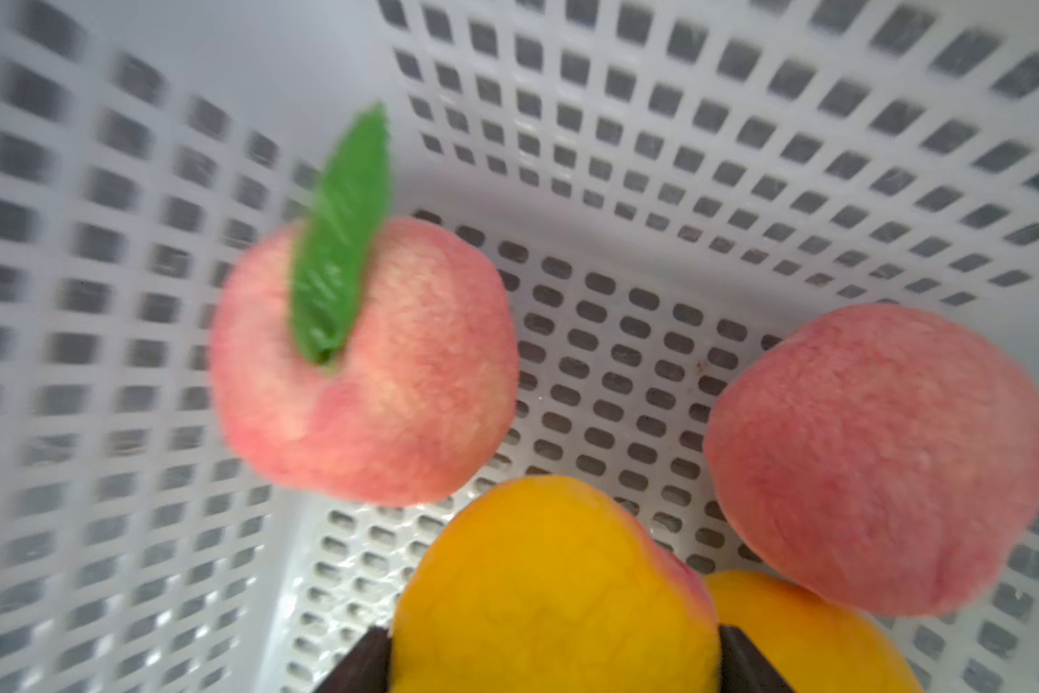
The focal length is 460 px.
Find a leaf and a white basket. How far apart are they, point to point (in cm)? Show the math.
Leaf: pixel (341, 241), depth ≈ 9.3 cm
White basket: pixel (814, 137), depth ≈ 9.6 cm
Gap in the image plane ≈ 9.9 cm
Depth gap = 9.6 - 9.3 = 0.3 cm
Distance = sqrt(gap in the image plane^2 + depth gap^2) = sqrt(9.9^2 + 0.3^2) = 9.9 cm
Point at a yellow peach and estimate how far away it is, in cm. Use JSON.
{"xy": [552, 674], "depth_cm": 7.4}
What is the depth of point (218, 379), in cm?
10.3
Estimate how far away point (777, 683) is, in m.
0.07
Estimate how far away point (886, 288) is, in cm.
13.1
